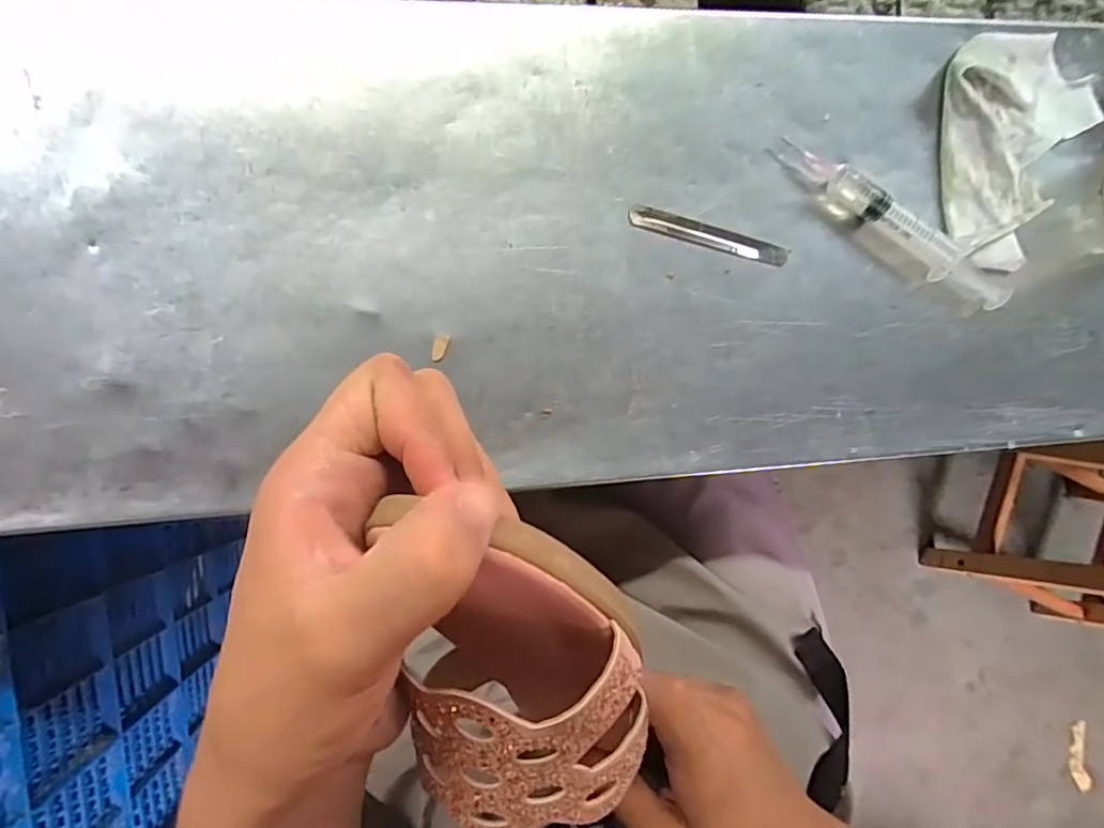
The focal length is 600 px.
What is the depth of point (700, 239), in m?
0.317
